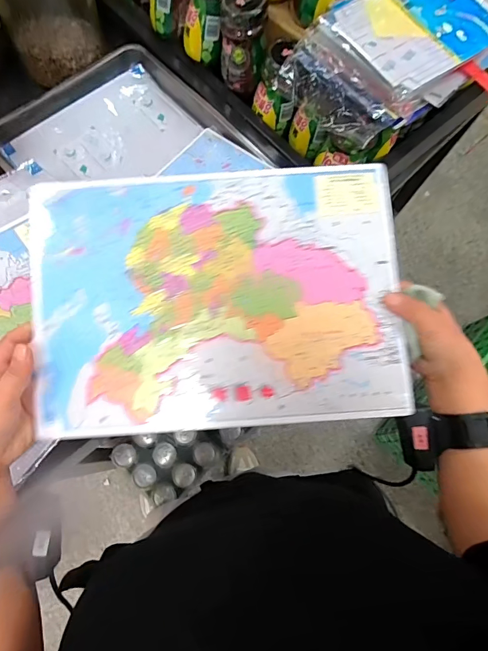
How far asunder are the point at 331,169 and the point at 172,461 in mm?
688

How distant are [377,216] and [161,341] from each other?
25.8cm

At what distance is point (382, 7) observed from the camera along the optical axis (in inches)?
25.64

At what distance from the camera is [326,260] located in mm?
408

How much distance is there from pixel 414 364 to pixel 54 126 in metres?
0.78

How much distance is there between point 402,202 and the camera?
1.42 metres

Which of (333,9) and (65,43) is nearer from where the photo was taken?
(333,9)

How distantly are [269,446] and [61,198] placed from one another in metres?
1.13

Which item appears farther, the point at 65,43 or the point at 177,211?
the point at 65,43

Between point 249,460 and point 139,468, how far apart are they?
51.7 centimetres

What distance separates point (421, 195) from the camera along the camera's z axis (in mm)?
1677

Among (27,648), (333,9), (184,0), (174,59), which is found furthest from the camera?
(174,59)

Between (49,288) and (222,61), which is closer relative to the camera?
(49,288)

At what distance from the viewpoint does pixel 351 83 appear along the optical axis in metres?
0.63

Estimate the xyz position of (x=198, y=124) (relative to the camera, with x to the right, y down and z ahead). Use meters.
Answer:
(-0.094, -0.399, 0.783)

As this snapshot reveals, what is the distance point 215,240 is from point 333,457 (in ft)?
3.75

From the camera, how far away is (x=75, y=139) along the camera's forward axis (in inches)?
29.44

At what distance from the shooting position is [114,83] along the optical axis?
0.79 metres

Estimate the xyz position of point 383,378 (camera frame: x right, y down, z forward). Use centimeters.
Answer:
(13.7, 5.3, 39.2)

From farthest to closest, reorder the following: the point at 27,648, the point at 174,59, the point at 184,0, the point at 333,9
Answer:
the point at 174,59 → the point at 184,0 → the point at 333,9 → the point at 27,648

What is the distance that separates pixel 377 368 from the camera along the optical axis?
0.39 metres

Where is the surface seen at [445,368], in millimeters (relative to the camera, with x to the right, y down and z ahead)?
(206, 46, 412)

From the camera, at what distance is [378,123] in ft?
2.05
